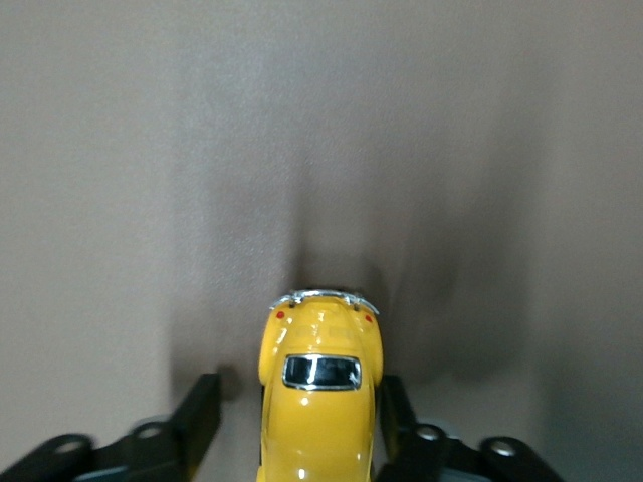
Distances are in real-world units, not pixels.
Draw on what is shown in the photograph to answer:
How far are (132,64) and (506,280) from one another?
16.1 centimetres

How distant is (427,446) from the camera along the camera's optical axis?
10.5 cm

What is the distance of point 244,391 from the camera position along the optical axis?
154mm

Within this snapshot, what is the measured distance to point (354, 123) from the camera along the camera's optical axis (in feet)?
0.469

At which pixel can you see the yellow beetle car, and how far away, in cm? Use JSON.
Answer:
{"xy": [323, 397], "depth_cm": 11.8}

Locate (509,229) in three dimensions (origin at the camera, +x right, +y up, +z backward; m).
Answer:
(0.071, 0.006, -0.149)

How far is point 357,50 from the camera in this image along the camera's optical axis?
140 mm

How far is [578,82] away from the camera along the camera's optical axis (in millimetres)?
143

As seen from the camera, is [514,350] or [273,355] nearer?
[273,355]

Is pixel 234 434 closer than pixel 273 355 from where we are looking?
No

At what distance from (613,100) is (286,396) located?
15.8 centimetres

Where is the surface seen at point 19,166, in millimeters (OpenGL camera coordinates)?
(-112, 29, -142)

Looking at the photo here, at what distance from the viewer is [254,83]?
14.0 centimetres

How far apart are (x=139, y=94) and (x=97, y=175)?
0.109 feet

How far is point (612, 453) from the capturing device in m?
0.161

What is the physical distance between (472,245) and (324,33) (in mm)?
96

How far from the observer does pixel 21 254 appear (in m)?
0.146

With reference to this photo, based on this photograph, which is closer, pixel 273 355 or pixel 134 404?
pixel 273 355
